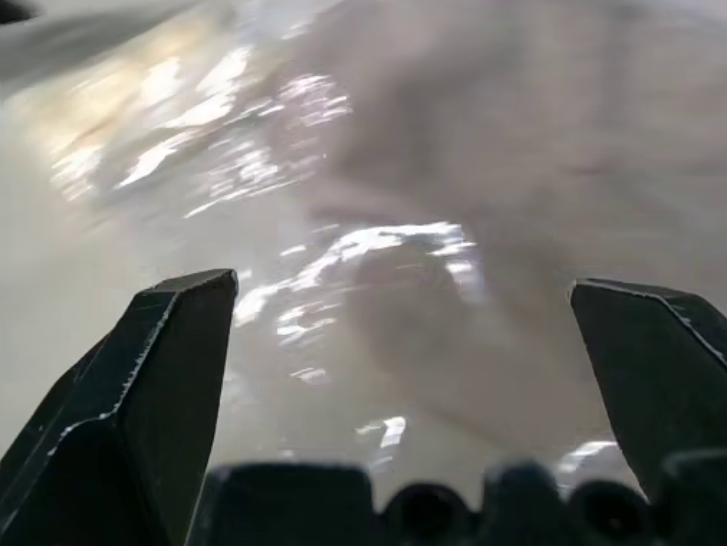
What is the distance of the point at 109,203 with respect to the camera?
248mm

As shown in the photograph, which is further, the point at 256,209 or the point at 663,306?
the point at 256,209

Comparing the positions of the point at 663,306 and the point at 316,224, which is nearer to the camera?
the point at 663,306

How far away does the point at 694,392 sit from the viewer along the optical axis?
2.66 inches

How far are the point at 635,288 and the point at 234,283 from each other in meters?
0.067

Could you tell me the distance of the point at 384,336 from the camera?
193 mm

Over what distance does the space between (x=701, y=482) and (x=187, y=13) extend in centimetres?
36.3

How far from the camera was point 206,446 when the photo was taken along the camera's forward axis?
0.261 feet

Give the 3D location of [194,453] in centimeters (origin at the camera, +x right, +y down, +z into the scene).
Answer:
(-2.2, 2.4, 7.4)

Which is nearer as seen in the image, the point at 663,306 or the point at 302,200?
the point at 663,306

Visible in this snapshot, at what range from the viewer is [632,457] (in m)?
0.082

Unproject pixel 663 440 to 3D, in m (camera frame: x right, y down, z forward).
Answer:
(0.039, 0.022, 0.074)

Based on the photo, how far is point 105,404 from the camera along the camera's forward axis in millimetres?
58

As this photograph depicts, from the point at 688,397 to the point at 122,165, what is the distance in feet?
0.833

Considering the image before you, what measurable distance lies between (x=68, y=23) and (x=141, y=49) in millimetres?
67

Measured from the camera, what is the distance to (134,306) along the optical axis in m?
0.073

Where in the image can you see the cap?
(599, 165)

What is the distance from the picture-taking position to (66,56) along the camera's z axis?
1.063 feet
